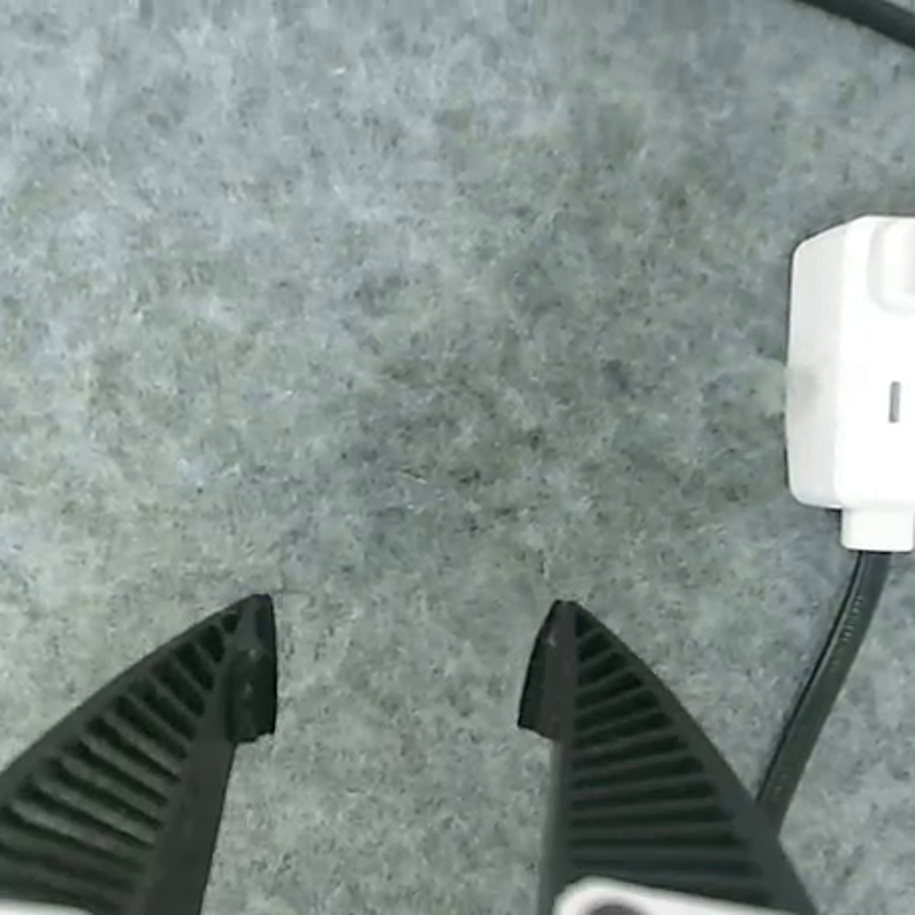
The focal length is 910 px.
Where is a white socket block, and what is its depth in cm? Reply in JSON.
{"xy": [887, 360], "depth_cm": 15.3}
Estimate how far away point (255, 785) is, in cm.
16.8
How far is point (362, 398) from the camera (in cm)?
16.8
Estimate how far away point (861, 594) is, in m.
0.169
